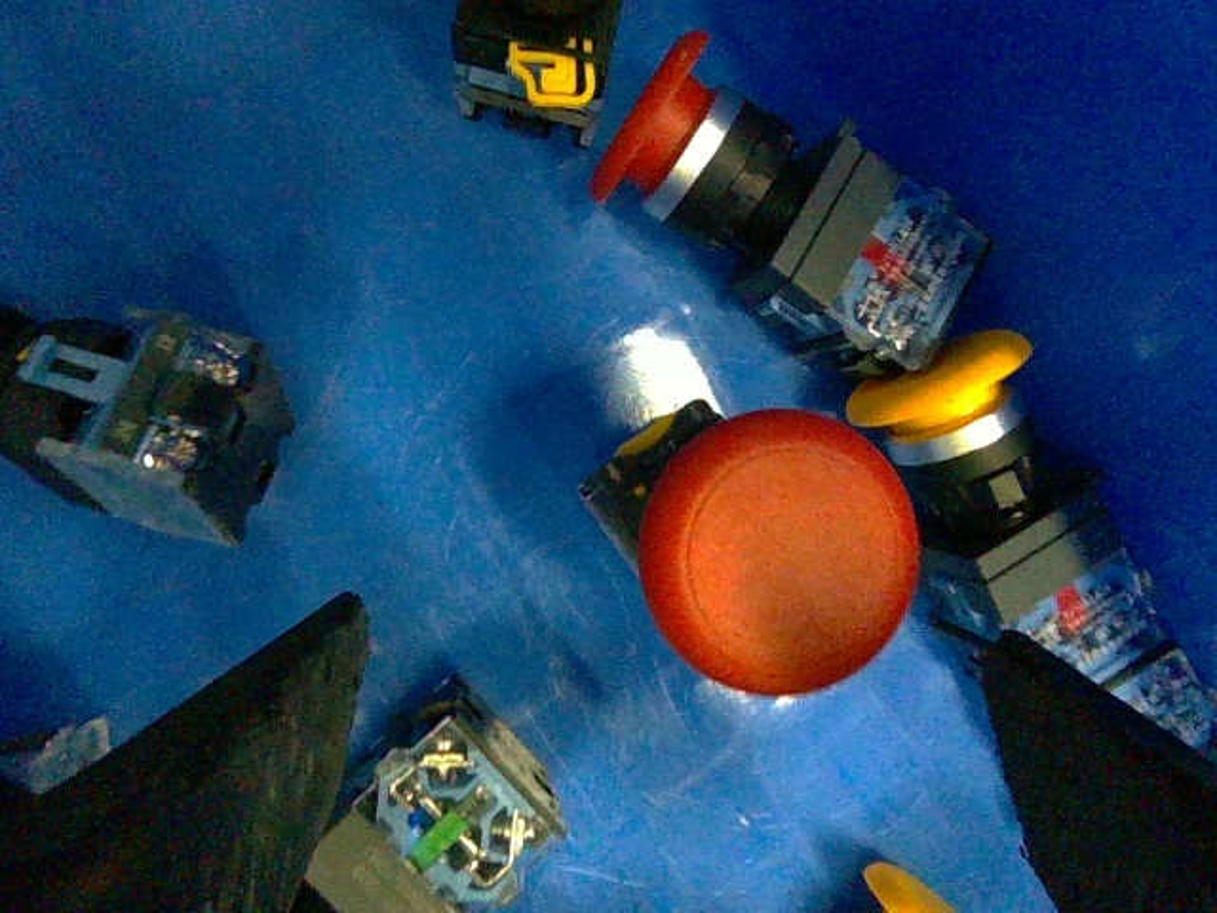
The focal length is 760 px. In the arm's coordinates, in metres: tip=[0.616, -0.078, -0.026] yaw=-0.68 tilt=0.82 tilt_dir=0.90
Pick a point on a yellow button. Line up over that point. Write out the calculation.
Yellow button: pixel (942, 381)
Going straight down, the gripper lands at: (673, 627)
Offset right in the image: about 0.054 m
Offset up in the image: about 0.050 m
Image right, in the arm's axes = (cos(yaw), sin(yaw)) = (cos(-0.68), sin(-0.68)) = (0.778, -0.629)
Image up, in the arm's axes = (-sin(yaw), cos(yaw)) = (0.629, 0.778)
Move = offset right * image right + offset up * image up = 0.054 * (0.778, -0.629) + 0.050 * (0.629, 0.778) = (0.073, 0.005) m
Target = tip + move = (0.616, -0.078) + (0.073, 0.005) = (0.689, -0.073) m
Length of the move = sqrt(0.073^2 + 0.005^2) = 0.073 m
Lined up already (within 0.02 m)? 0.073 >= 0.02, so no
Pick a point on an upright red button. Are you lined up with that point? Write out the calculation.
Upright red button: pixel (780, 548)
Going straight down, the gripper lands at: (673, 627)
Offset right in the image: about 0.012 m
Offset up in the image: about 0.009 m
Image right, in the arm's axes = (cos(yaw), sin(yaw)) = (cos(-0.68), sin(-0.68)) = (0.778, -0.629)
Image up, in the arm's axes = (-sin(yaw), cos(yaw)) = (0.629, 0.778)
Move = offset right * image right + offset up * image up = 0.012 * (0.778, -0.629) + 0.009 * (0.629, 0.778) = (0.015, -0.001) m
Target = tip + move = (0.616, -0.078) + (0.015, -0.001) = (0.631, -0.079) m
Length of the move = sqrt(0.015^2 + (-0.001)^2) = 0.015 m
Lined up (within 0.02 m)? 0.015 < 0.02, so yes
